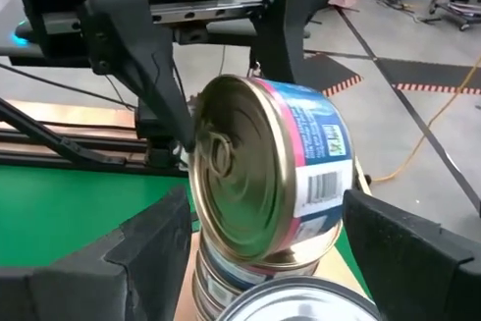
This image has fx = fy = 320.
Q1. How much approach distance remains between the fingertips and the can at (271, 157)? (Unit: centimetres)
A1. Estimated 1.4 cm.

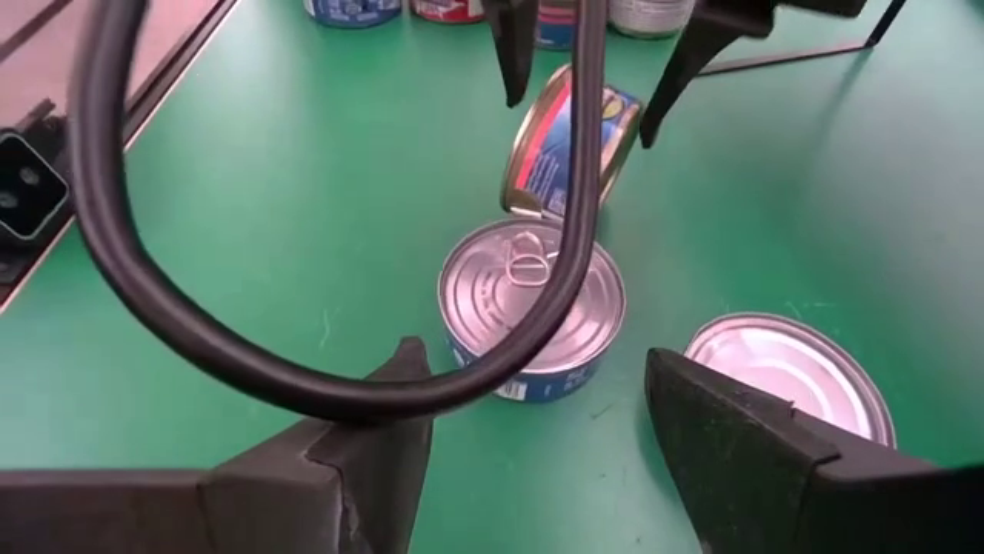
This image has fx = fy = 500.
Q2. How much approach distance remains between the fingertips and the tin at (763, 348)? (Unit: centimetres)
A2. Estimated 9.9 cm.

